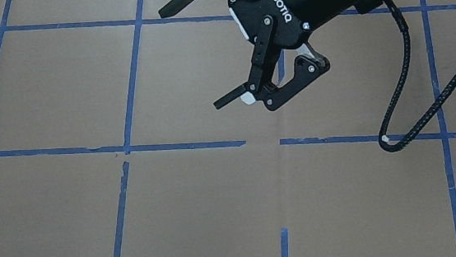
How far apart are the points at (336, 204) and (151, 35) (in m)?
0.433
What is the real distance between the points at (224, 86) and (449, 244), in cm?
42.2
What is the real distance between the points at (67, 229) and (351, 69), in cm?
50.3
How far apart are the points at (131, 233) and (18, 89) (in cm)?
32.7
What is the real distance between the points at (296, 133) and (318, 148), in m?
0.043
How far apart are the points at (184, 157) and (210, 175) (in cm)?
4.9
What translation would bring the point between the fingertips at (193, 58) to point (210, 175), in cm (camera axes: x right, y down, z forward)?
-2.3, 11.8, 35.8
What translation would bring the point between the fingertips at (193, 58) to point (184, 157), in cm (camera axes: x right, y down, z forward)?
-6.3, 9.2, 36.8
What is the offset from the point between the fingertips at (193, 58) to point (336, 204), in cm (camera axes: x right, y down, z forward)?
16.4, 16.0, 32.5
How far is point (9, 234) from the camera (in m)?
0.844
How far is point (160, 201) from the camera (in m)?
0.855
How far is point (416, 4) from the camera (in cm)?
98.0
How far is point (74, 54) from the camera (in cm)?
97.6
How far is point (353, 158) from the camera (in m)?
0.866
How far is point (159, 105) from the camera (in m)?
0.922
